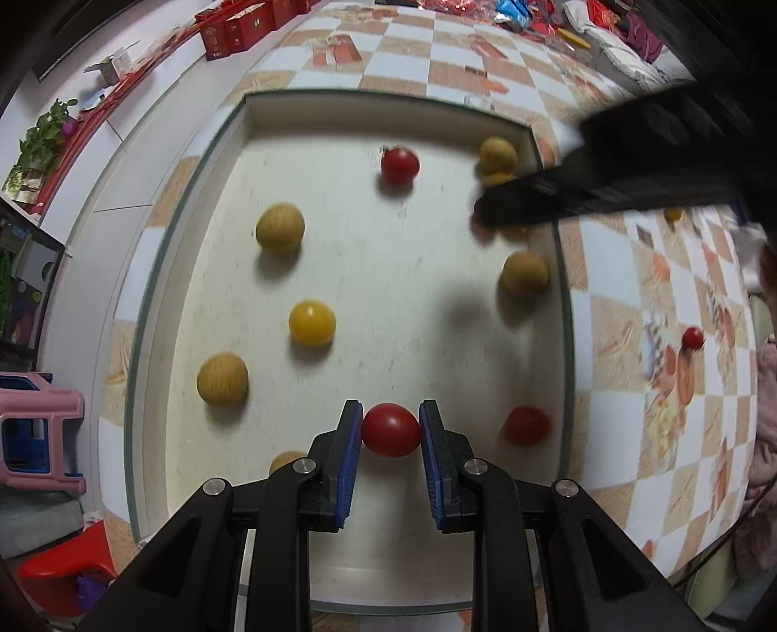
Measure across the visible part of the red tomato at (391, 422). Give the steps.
Actual span ≈ 2.2 cm
Edge pixels: (391, 402), (391, 458)
Span in the image = 458 - 402 = 56 px
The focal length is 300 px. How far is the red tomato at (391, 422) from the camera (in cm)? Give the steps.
Distance = focal length * actual span / span in the image = 300 * 2.2 / 56 = 11.8 cm
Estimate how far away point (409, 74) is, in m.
0.213
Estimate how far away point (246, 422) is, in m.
0.132
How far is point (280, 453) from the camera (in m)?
0.131
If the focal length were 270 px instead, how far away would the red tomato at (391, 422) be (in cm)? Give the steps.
Distance = focal length * actual span / span in the image = 270 * 2.2 / 56 = 10.6 cm
